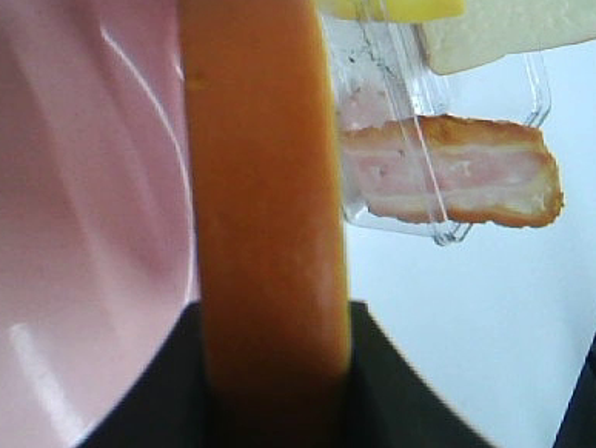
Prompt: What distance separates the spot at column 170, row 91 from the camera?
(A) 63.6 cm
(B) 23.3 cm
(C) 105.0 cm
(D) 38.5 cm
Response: B

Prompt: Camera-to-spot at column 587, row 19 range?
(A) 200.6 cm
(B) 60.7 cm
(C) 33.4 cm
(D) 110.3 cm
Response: C

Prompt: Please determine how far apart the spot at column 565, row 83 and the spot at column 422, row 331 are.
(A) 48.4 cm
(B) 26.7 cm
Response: B

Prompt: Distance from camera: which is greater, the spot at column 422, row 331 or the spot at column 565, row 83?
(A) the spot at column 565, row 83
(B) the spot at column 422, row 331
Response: A

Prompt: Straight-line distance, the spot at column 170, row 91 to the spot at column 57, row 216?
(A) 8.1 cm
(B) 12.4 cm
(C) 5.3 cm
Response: C

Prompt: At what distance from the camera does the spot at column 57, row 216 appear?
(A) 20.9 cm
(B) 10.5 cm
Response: A

